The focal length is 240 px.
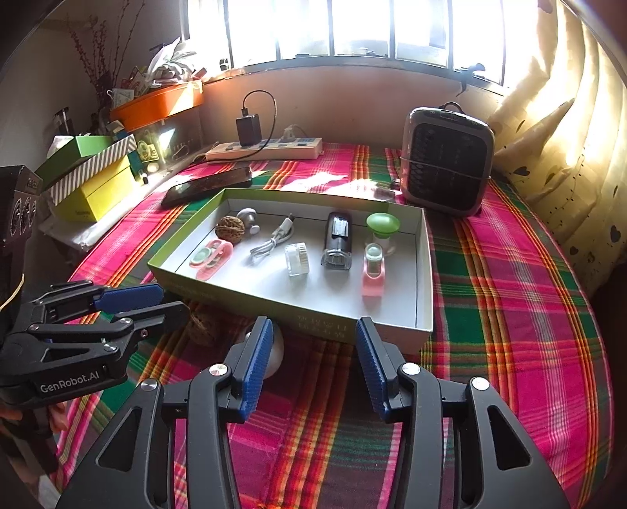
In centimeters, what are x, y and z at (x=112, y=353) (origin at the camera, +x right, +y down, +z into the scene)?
(-8.6, 3.9, 7.2)

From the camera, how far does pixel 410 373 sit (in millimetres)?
73

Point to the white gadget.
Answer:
(276, 349)

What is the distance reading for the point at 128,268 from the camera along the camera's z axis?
0.802ft

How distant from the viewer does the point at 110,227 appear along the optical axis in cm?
35.3

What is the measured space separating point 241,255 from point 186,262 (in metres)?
0.064

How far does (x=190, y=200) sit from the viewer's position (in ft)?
1.132

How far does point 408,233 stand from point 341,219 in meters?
0.079

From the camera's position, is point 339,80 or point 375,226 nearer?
point 375,226

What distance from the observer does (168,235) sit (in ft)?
0.938

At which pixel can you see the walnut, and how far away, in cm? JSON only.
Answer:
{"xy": [204, 325], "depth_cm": 16.0}

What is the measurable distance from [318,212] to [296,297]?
112mm

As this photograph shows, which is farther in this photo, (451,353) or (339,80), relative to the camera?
(339,80)

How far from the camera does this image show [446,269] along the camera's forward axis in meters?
0.215

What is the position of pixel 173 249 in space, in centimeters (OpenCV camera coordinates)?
(-14.2, -1.4, 22.0)

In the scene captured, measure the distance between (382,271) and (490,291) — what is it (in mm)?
120

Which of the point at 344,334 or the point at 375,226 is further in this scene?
the point at 375,226

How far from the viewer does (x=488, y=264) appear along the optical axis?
0.705ft

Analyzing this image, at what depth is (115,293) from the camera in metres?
0.132
